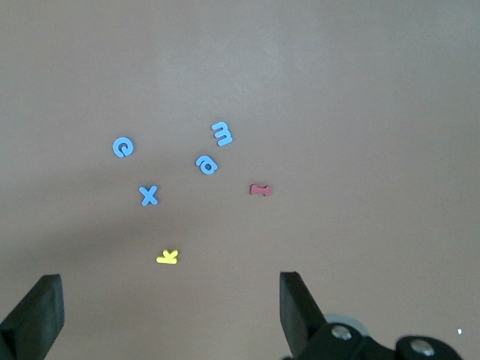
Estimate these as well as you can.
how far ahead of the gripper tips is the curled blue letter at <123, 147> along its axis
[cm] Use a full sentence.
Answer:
Projected onto the approach axis, the distance from the fingertips to the curled blue letter at <123, 147> comes to 43.5 cm.
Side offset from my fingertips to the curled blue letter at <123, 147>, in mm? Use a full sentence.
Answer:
The arm's lateral step to align the jaws with the curled blue letter at <123, 147> is 103 mm to the left.
